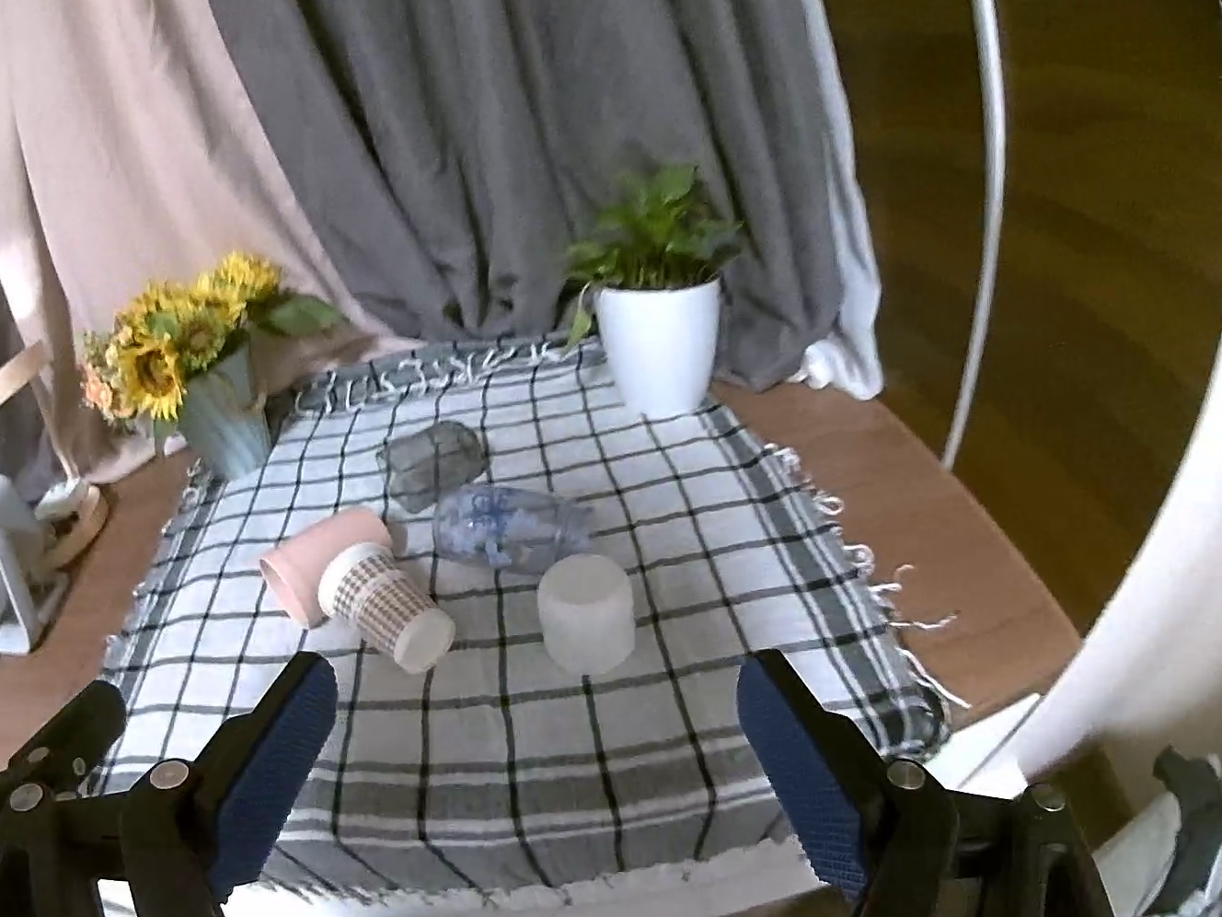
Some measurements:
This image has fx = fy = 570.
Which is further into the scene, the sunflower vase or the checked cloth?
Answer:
The sunflower vase
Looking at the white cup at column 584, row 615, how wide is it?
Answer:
~6.2cm
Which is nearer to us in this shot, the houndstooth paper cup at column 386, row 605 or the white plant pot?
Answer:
The houndstooth paper cup
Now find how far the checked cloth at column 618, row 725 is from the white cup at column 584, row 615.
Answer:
~7.7cm
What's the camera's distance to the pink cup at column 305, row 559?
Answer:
~42.6cm
